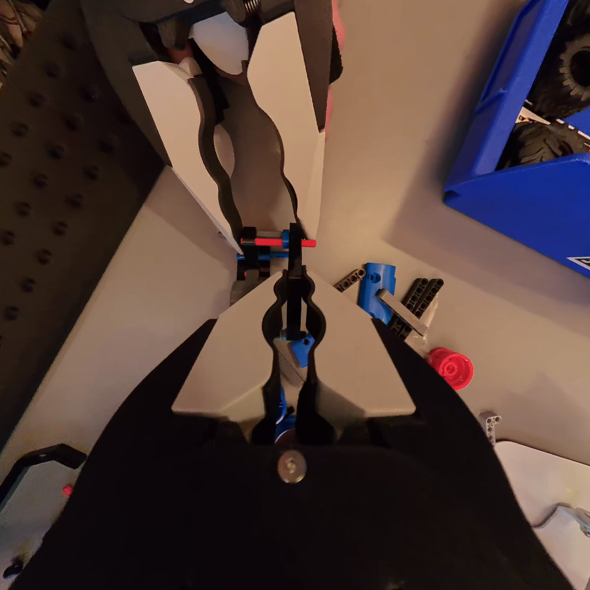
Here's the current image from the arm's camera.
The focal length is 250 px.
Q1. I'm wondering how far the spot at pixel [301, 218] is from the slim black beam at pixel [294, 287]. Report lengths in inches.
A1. Approx. 1.7 inches.

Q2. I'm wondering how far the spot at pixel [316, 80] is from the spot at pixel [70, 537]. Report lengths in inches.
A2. Approx. 6.0 inches.

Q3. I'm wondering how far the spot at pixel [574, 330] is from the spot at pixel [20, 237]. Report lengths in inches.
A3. Approx. 17.9 inches.

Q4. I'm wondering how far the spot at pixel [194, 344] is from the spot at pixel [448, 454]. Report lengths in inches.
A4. Approx. 3.0 inches.

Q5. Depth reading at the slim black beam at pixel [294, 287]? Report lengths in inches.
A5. Approx. 5.2 inches.

